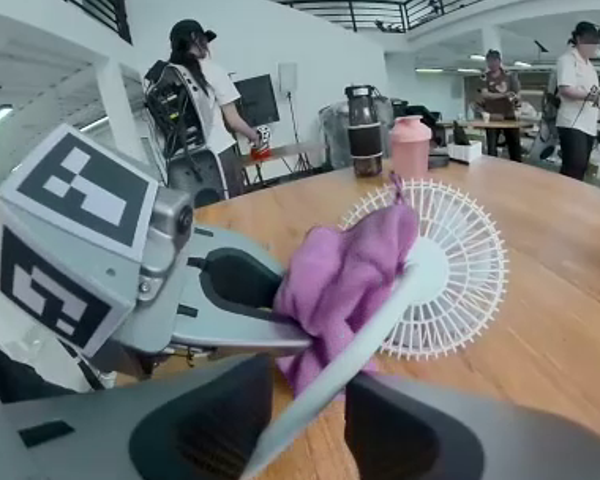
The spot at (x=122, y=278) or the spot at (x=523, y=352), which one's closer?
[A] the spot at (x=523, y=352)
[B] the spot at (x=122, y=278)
B

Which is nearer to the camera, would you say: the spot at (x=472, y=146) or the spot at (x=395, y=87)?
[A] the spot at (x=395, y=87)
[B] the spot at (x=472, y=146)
B

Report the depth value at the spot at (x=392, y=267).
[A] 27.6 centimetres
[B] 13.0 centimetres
B

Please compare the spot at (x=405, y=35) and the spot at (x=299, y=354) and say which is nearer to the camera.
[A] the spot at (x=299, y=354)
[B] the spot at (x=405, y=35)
A

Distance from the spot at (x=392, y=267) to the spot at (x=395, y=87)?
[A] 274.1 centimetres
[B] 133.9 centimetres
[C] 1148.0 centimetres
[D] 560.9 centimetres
D

